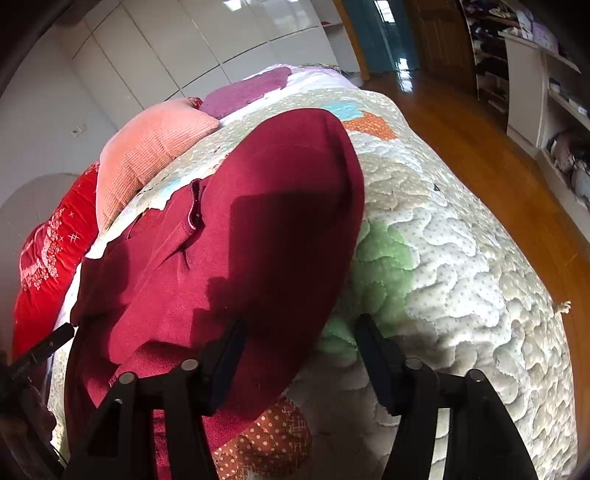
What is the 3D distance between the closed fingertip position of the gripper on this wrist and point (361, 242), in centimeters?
6.4

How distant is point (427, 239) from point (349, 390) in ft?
0.32

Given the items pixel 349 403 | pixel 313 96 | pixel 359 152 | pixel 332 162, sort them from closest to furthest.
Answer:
pixel 349 403 → pixel 332 162 → pixel 359 152 → pixel 313 96

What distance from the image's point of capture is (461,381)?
0.06 meters

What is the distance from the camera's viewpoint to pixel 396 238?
13.1 centimetres

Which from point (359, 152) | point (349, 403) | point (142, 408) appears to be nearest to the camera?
point (142, 408)

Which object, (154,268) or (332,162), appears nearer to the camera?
(332,162)

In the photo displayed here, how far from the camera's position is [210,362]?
75mm

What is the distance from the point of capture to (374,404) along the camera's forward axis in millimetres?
87

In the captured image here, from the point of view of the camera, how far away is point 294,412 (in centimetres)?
9.8

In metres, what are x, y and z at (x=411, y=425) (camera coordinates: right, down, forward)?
(0.032, 0.046, 0.046)

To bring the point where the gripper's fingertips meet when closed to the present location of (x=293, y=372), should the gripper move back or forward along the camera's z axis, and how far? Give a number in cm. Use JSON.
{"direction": "back", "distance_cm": 2.0}

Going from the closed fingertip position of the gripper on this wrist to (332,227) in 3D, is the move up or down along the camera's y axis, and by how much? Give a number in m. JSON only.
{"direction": "up", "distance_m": 0.056}

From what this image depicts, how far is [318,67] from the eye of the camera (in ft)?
2.02

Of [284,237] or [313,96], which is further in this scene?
[313,96]

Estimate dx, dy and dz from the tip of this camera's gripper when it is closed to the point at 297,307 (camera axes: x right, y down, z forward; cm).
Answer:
(-0.1, -1.3, -1.1)

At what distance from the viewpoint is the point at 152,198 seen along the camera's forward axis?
1.229 feet

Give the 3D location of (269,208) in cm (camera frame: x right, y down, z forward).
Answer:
(-1.6, -3.1, 13.0)

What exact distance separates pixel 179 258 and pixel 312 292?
111 mm

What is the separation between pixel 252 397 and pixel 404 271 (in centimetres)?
10.6

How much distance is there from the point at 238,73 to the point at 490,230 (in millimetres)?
1991

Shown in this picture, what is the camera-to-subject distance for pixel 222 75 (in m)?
1.31

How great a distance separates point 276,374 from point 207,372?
4.6 cm

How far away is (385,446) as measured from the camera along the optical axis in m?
0.07

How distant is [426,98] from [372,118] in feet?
5.85

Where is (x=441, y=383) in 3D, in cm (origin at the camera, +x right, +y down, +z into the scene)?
(5.4, 4.5, 6.3)

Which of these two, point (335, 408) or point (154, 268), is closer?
point (335, 408)
